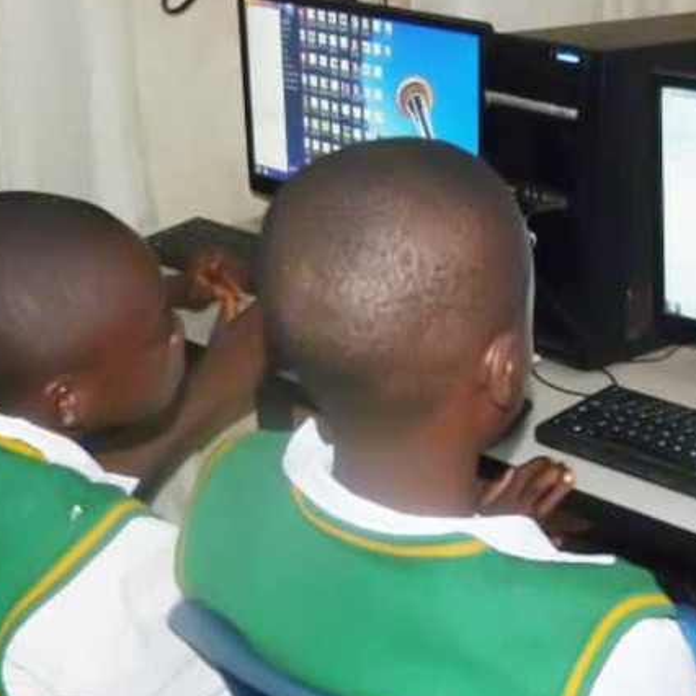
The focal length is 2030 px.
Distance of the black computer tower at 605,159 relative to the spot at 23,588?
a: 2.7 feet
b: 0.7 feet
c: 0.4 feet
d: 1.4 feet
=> a: 2.7 feet
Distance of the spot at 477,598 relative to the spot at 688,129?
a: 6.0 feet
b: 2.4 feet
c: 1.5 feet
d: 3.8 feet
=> b: 2.4 feet
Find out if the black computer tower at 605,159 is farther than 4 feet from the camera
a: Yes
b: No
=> a: Yes
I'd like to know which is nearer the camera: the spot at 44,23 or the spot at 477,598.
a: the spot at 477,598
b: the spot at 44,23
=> a: the spot at 477,598
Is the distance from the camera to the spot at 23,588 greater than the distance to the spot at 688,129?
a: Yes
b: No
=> b: No
